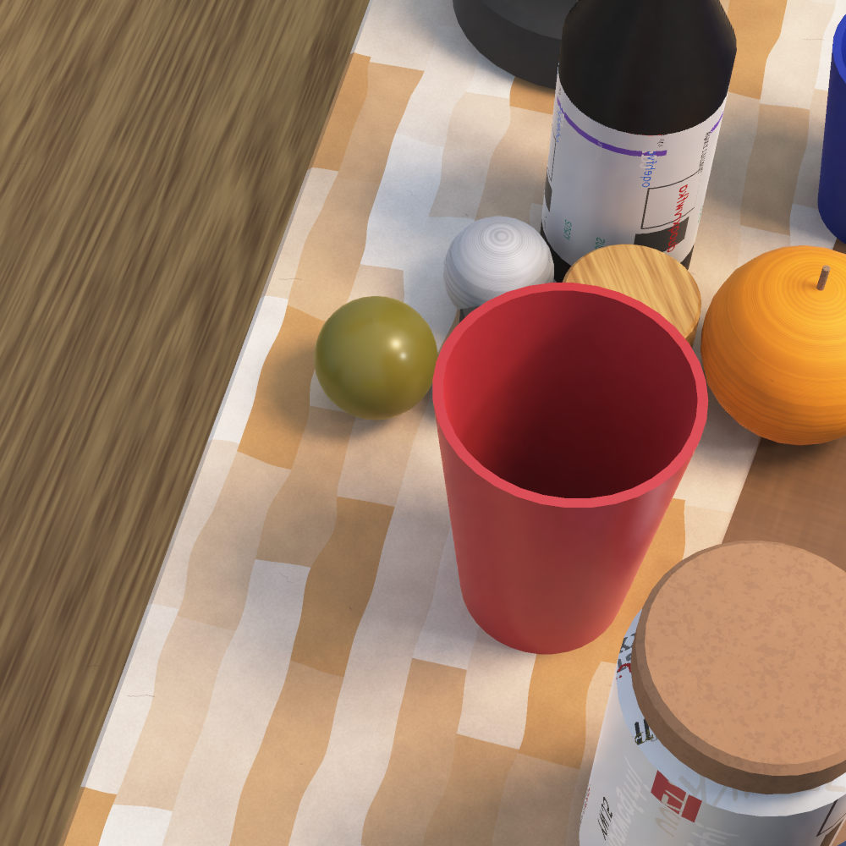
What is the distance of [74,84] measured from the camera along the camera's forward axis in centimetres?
171.6

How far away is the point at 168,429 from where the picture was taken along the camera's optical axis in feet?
4.916

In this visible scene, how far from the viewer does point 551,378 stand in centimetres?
56.6

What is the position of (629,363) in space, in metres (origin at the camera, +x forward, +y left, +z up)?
(0.550, -0.062, 0.018)

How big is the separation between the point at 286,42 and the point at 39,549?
589 millimetres

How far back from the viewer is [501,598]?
56.2cm

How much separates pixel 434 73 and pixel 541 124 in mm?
50

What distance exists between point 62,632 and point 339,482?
0.816 metres

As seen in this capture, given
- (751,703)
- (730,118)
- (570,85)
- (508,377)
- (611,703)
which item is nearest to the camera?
(751,703)

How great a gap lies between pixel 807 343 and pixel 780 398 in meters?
0.020

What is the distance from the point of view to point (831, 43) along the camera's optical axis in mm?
752

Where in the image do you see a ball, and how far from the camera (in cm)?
(495, 260), 63.5 cm

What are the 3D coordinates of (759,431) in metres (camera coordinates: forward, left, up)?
(0.616, -0.114, -0.003)

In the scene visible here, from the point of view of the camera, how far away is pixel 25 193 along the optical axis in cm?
163.9

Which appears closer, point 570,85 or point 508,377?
point 508,377

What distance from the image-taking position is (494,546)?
0.532 metres

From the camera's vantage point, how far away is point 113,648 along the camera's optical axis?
138.5cm

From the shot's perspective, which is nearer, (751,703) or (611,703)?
(751,703)
